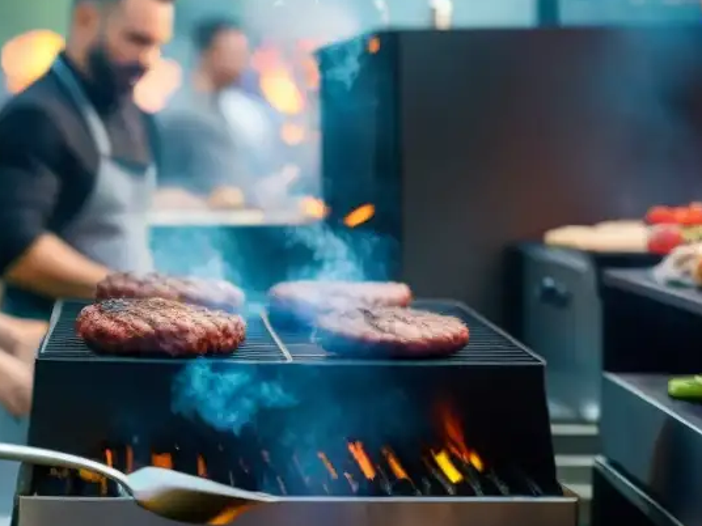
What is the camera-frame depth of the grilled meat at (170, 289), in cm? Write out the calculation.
Edges: (98, 284), (244, 297)
Physical size across the view ≈ 28.6 cm
Size in the image = sqrt((244 - 98)^2 + (297 - 284)^2) = 147 px
Focal length ≈ 1500 px
Distance = focal length * physical size / size in the image = 1500 * 28.6 / 147 = 291.8 cm
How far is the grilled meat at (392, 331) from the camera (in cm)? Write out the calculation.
Edges: (315, 331), (469, 333)
Physical size across the view ≈ 24.3 cm
Size in the image = sqrt((469 - 315)^2 + (333 - 331)^2) = 154 px
Distance = focal length * physical size / size in the image = 1500 * 24.3 / 154 = 236.7 cm
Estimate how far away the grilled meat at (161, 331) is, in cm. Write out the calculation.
Edges: (75, 324), (246, 330)
Physical size across the view ≈ 27.2 cm
Size in the image = sqrt((246 - 75)^2 + (330 - 324)^2) = 171 px
Distance = focal length * physical size / size in the image = 1500 * 27.2 / 171 = 238.6 cm
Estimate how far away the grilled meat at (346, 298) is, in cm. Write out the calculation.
Edges: (270, 300), (412, 300)
Physical size across the view ≈ 26.5 cm
Size in the image = 412 - 270 = 142 px
Distance = focal length * physical size / size in the image = 1500 * 26.5 / 142 = 279.9 cm
